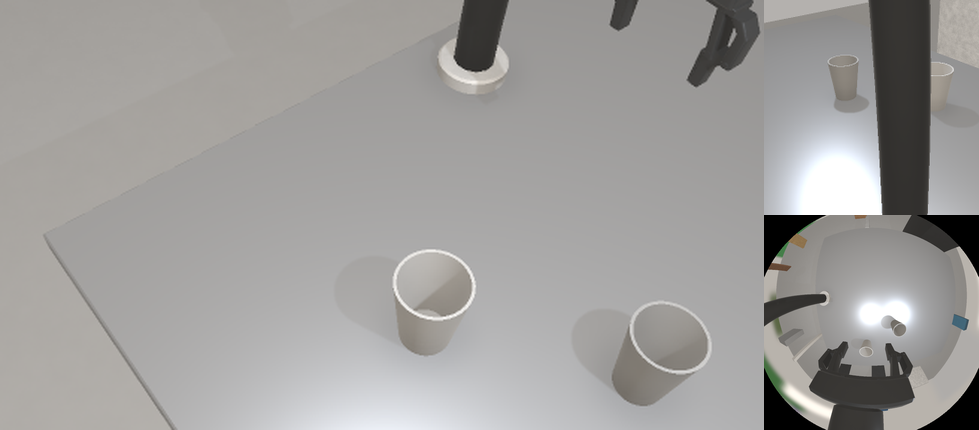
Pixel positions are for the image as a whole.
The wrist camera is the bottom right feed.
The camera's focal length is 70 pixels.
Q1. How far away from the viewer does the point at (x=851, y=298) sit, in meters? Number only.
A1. 0.366

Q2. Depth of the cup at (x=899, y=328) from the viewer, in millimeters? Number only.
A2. 385

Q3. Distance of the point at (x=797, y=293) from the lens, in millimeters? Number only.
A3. 1133

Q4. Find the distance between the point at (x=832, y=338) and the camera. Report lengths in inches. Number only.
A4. 17.6

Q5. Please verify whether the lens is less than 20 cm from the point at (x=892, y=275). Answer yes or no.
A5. No

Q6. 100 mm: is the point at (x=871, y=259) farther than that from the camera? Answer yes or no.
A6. Yes

